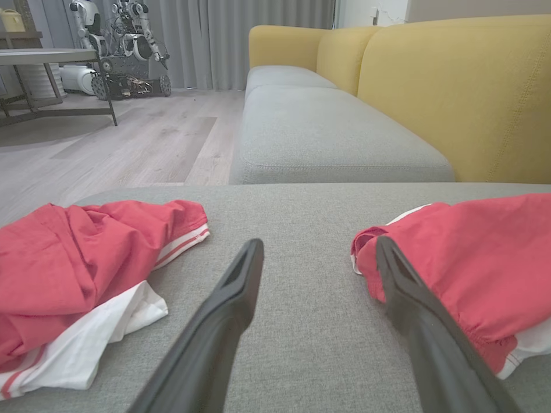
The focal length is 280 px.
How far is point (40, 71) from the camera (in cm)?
217.8
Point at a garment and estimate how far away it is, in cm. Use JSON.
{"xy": [504, 249], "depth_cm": 21.8}
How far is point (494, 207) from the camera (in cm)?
22.3
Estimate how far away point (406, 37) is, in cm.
106.4
